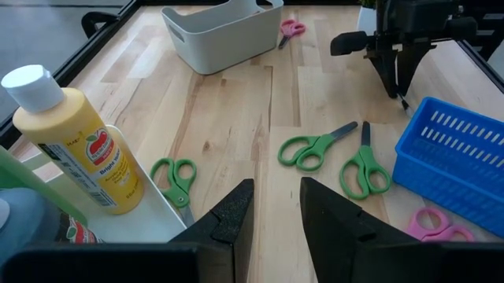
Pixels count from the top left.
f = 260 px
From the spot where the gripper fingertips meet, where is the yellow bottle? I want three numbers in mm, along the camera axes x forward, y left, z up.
(70, 150, 37)
